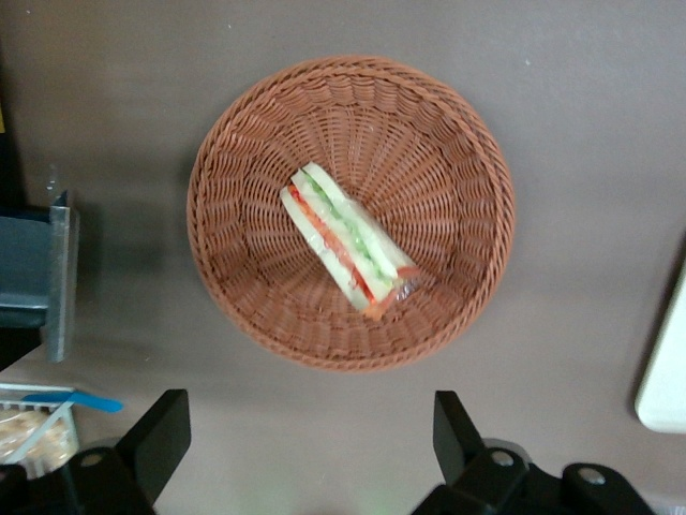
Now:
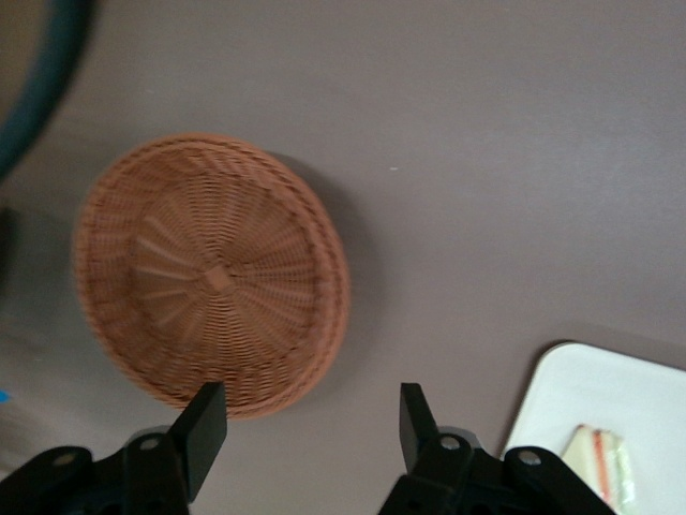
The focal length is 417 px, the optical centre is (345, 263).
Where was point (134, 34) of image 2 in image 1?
out of view
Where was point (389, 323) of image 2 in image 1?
[534, 233]
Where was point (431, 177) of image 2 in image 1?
[571, 63]
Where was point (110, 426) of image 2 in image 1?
[240, 408]
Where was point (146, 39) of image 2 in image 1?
out of view
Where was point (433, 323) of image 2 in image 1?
[581, 223]
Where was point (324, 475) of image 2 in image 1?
[475, 402]
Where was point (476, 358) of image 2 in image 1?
[627, 249]
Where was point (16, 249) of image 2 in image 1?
[99, 245]
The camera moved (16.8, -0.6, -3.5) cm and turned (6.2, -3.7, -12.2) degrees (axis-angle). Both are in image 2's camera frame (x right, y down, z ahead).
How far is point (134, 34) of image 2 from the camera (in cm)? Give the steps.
Same point in image 1: out of view, so can't triangulate
Depth by eye: about 41.9 cm
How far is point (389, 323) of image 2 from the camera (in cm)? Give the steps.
Same point in image 1: (534, 233)
Lens distortion: small
Without the rotation = (534, 233) rotated by (-6.2, 3.7, 12.2) degrees = (565, 323)
Disparity in x = 565 - 389 = 176 px
Pixels from centre = 565 - 345 = 220 px
Depth = (focal length * move right - pixels from centre * move ahead) / disparity = (417 * 16.8 - 220 * (-3.5)) / 176 = (7005.6 - (-770)) / 176 = 7775.6 / 176 = 44.2 cm
